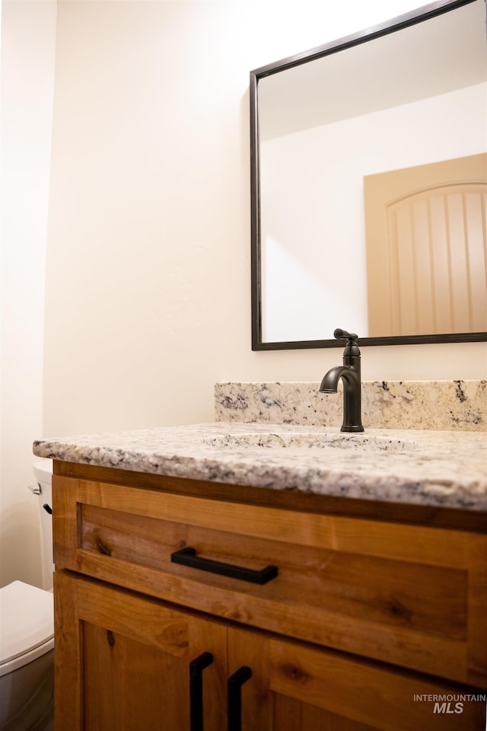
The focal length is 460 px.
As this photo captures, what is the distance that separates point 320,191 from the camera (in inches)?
48.3

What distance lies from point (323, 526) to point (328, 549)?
0.03 meters

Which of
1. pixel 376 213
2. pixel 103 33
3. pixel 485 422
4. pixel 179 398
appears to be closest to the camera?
pixel 485 422

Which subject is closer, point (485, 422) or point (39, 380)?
point (485, 422)

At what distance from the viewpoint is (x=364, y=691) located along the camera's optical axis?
1.73ft

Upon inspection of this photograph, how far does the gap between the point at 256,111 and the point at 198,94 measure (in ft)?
0.87

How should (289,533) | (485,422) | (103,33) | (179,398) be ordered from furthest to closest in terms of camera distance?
(103,33) → (179,398) → (485,422) → (289,533)

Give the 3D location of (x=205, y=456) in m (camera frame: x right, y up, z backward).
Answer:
(-0.05, -0.13, -0.64)

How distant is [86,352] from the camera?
165 centimetres

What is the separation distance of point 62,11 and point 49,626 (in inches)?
85.0

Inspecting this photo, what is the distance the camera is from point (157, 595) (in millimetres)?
698

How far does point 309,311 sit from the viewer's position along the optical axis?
123 cm

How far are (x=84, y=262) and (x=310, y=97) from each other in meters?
0.94

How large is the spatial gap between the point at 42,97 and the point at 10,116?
19cm

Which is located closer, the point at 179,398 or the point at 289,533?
the point at 289,533

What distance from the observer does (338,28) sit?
123 centimetres

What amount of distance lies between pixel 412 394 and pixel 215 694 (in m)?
0.70

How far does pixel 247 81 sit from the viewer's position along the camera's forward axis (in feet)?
4.48

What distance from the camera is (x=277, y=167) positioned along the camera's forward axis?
129 cm

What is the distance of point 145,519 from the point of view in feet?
2.38

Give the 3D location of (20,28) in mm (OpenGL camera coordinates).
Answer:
(-817, 1237, -1702)

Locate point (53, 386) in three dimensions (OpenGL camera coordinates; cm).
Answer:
(-72, -8, -175)

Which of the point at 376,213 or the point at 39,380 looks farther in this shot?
the point at 39,380
